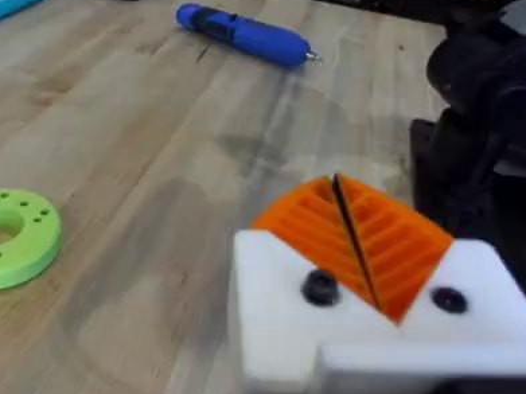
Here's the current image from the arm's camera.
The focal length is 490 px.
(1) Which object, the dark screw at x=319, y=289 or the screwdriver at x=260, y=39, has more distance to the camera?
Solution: screwdriver
